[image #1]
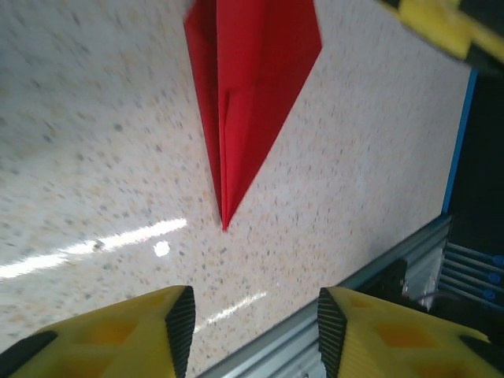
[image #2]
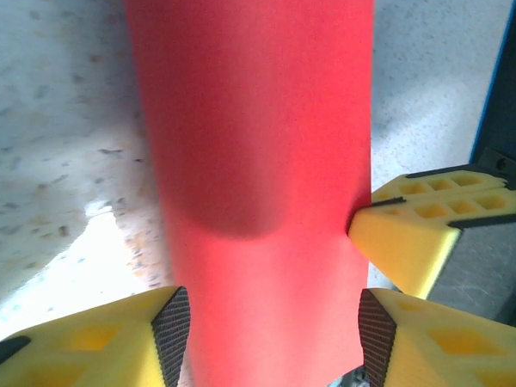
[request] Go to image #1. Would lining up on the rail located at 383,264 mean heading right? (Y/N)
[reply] Y
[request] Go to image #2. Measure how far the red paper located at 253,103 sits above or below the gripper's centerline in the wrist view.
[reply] Shift 4.8 centimetres up to line up.
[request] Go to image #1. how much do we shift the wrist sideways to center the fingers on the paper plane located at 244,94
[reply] Around 0.8 centimetres left.
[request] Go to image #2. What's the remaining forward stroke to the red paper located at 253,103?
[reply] The red paper located at 253,103 is 2.9 centimetres ahead.
